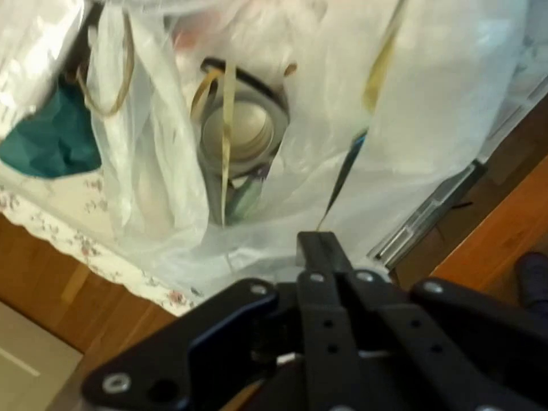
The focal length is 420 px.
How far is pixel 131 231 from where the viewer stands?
31.6cm

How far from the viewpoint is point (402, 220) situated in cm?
35.1

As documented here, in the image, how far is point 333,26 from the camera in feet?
0.99

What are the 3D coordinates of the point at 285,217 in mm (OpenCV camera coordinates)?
(8, 9, 311)

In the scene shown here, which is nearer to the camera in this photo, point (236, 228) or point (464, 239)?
point (236, 228)

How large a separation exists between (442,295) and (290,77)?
0.871 feet

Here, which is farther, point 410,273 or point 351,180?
point 410,273

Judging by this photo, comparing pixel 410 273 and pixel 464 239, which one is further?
pixel 410 273

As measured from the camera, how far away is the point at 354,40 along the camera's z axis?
299mm

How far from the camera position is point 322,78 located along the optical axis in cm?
31.2

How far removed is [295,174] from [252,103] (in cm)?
6.4

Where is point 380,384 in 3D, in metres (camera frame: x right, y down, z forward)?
(0.022, 0.037, 0.089)

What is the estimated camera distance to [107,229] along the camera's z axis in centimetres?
67.5

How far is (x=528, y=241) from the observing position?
1.638ft

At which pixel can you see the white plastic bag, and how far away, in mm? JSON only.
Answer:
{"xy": [418, 142], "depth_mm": 298}

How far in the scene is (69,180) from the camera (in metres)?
0.64

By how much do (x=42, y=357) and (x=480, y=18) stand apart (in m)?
2.02

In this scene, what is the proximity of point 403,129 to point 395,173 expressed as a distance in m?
0.03
